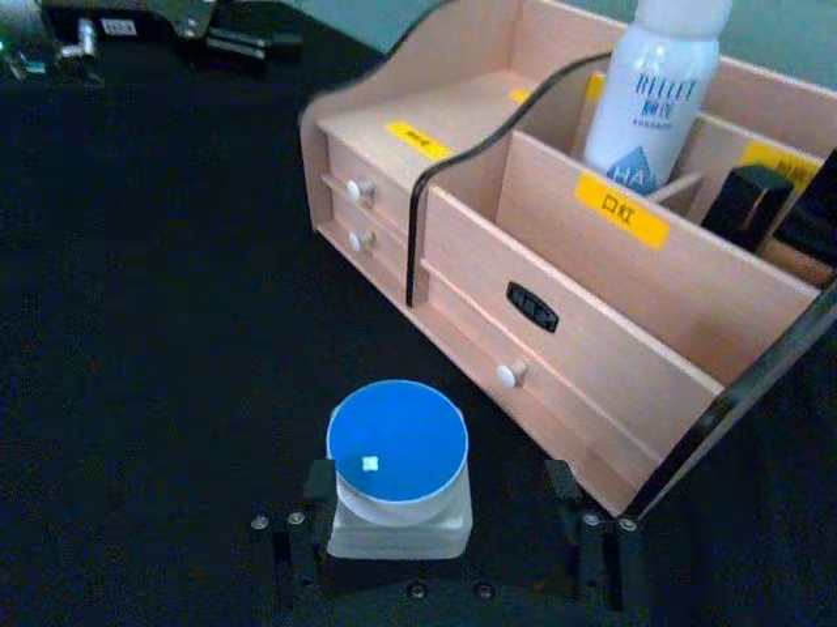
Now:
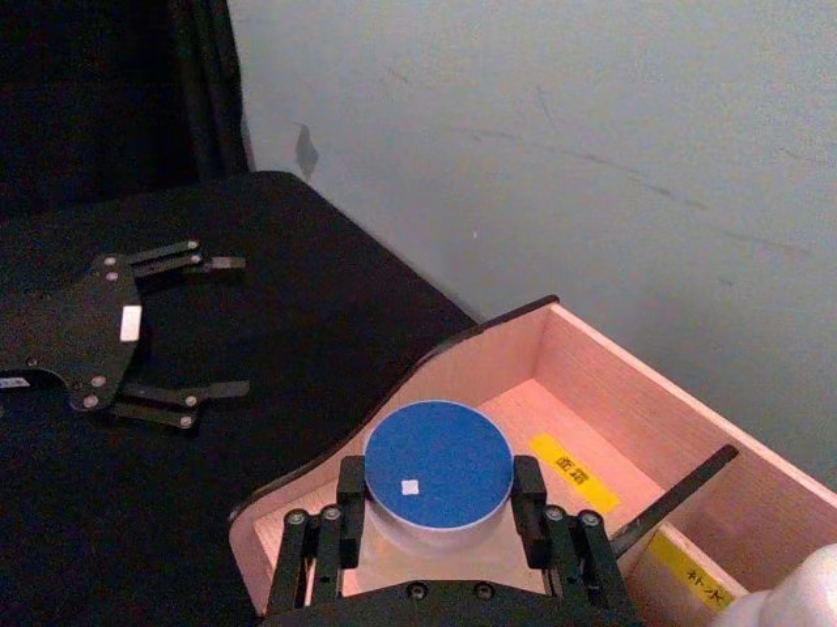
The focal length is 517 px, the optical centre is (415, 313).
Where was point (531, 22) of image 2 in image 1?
out of view
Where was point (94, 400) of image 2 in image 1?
[192, 33]
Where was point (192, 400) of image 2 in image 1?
[262, 43]
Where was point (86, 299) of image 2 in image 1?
out of view
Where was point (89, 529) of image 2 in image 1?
[171, 197]
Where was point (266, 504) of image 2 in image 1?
[324, 109]
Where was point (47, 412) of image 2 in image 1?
[113, 140]
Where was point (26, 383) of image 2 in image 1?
[135, 31]
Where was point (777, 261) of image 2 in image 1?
out of view
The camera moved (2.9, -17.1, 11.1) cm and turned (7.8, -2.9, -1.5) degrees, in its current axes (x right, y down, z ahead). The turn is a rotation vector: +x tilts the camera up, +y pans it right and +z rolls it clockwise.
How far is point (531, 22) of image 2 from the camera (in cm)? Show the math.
In image 1: out of view, so can't triangulate
Depth by eye ≈ 33.3 cm
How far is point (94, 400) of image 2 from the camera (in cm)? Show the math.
In image 1: (192, 33)
Lens distortion: small
Without the rotation = (192, 33) rotated by (-7.8, 2.9, 1.5) degrees = (241, 118)
Disparity in y = 118 - 400 = -282 px
Pixels from centre = 118 - 313 = -195 px
Depth = (focal length × move down - pixels from centre × move ahead) / disparity = (517 × (-17.1) - (-195) × 11.1) / (-282) = (-8840.7 - (-2164.5)) / (-282) = -6676.2 / (-282) = 23.7 cm
